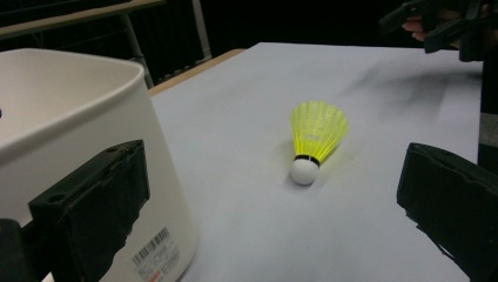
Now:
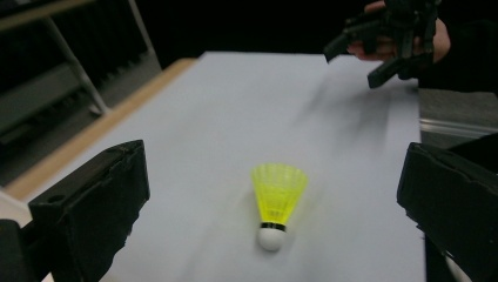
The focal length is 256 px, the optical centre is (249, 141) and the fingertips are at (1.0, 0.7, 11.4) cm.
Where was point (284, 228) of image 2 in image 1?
[319, 165]
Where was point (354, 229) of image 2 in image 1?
[393, 178]
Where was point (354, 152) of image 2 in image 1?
[401, 119]
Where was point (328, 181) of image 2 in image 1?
[369, 139]
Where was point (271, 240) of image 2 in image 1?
[303, 171]
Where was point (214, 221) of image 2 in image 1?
[249, 159]
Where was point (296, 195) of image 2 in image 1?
[335, 135]
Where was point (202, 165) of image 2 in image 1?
[243, 119]
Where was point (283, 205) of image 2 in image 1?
[320, 141]
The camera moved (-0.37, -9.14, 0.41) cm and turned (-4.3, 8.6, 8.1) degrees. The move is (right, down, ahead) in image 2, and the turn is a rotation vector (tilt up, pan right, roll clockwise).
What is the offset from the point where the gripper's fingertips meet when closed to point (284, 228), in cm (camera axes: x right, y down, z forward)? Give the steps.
Match in image 1: (319, 165)
Lens distortion: small
Without the rotation = (319, 165) rotated by (4.3, -8.6, -8.1) degrees = (280, 138)
Parallax in y = 138 − 228 = -90 px
Pixels from centre = 138 − 141 = -3 px
Depth = (focal length × move down − pixels from centre × move ahead) / parallax = (256 × (-9.14) − (-3) × 0.41) / (-90) = (-2339.84 − (-1.23)) / (-90) = -2338.61 / (-90) = 26.0 cm
Right of the camera = (x − centre x) × depth / focal length = (284 − 249) × 26.0 / 256 = 3.6 cm
Down from the camera = (y − centre y) × depth / focal length = (228 − 141) × 26.0 / 256 = 8.8 cm
From the fingertips = (right, down, depth) − fingertips = (3.6, 8.8, 26.0) − (1.0, 0.7, 11.4) = (2.6, 8.1, 14.6) cm
Between the fingers? no
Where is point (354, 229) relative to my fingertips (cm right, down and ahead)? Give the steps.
Match in image 1: (393, 178)
Lens distortion: small
Without the rotation = (393, 178) rotated by (4.3, -8.6, -8.1) degrees = (348, 140)
Parallax in y = 140 − 229 = -89 px
Pixels from centre = 140 − 141 = -1 px
Depth = (focal length × move down − pixels from centre × move ahead) / parallax = (256 × (-9.14) − (-1) × 0.41) / (-89) = (-2339.84 − (-0.41)) / (-89) = -2339.43 / (-89) = 26.3 cm
Right of the camera ≈ 10.9 cm
Down from the camera ≈ 9.2 cm
From the fingertips = (right, down, depth) − fingertips = (10.9, 9.2, 26.3) − (1.0, 0.7, 11.4) = (9.9, 8.5, 14.9) cm
Between the fingers? no
